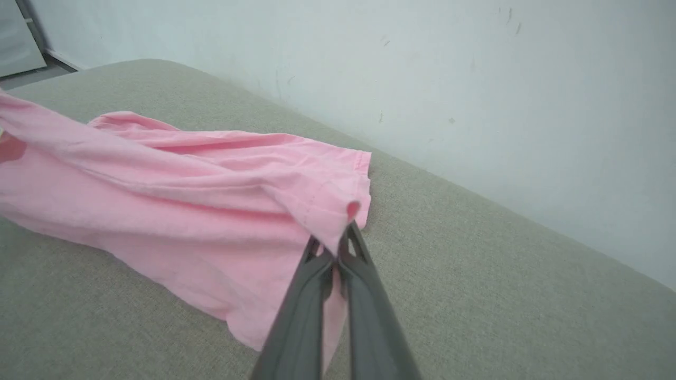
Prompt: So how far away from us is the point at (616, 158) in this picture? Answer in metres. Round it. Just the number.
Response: 0.35

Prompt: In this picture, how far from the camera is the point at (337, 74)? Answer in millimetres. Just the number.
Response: 511

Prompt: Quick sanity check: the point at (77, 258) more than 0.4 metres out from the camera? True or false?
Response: False.

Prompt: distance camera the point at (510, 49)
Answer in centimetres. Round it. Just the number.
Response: 35

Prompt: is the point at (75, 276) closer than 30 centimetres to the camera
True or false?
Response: True.

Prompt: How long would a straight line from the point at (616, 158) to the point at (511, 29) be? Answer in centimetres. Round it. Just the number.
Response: 23

